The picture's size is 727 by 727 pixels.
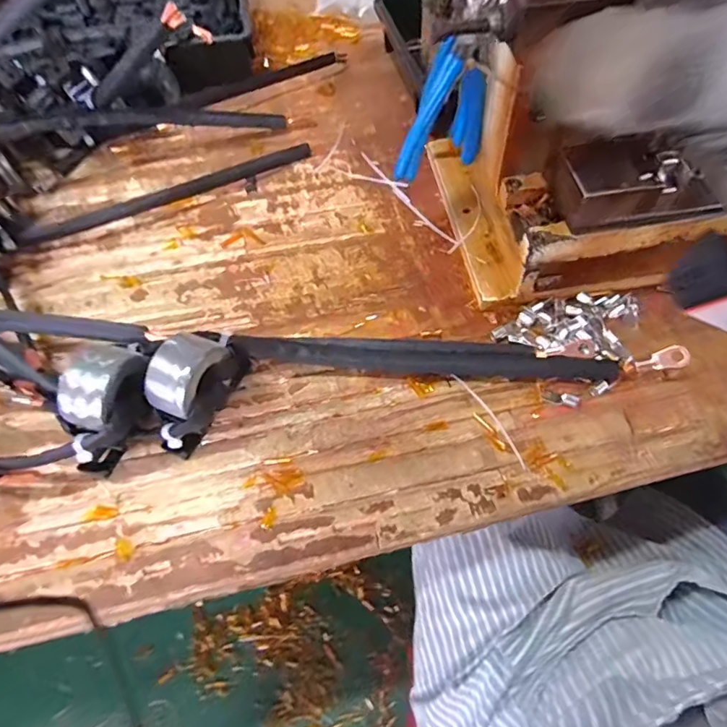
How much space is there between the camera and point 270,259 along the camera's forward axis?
0.52m

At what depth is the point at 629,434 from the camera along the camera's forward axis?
39.3 centimetres

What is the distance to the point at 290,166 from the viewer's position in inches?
23.47

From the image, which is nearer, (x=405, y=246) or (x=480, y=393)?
(x=480, y=393)

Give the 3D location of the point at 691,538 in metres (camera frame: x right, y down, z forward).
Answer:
(0.366, 0.194, 0.525)

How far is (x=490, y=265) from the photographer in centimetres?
47.8

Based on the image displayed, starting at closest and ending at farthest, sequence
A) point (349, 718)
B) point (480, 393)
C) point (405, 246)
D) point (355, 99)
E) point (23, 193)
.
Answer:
point (480, 393)
point (405, 246)
point (23, 193)
point (355, 99)
point (349, 718)

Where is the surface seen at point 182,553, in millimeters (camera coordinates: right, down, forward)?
(-133, 141, 371)

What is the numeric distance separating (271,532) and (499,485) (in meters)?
0.18

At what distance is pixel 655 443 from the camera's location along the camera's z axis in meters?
0.39

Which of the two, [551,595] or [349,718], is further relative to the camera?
[349,718]

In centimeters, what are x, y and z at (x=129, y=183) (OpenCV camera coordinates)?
(-27.5, -21.4, 60.1)

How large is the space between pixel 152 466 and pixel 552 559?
374mm

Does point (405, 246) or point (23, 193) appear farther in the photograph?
point (23, 193)

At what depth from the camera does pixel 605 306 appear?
0.46 metres

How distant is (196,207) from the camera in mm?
569

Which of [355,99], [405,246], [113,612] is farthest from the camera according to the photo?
[355,99]

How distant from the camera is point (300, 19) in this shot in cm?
75.9

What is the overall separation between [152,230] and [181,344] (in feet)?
0.76

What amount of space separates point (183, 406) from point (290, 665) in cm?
78.4

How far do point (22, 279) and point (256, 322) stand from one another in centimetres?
25.4

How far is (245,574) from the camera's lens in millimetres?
361

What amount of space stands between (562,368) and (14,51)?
65.7 cm
